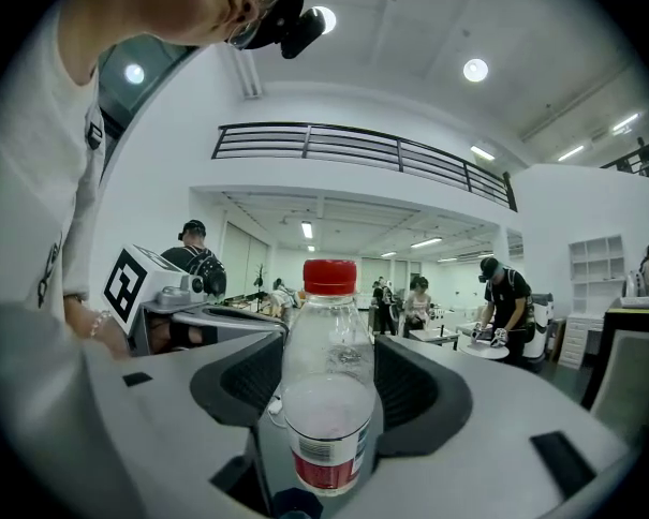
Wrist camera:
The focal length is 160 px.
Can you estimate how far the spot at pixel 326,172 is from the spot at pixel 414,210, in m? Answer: 1.90
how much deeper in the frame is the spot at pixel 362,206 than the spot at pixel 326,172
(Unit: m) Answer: 0.96
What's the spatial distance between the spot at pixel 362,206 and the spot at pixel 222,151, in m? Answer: 2.75
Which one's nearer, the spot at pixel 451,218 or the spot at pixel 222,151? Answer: spot at pixel 222,151
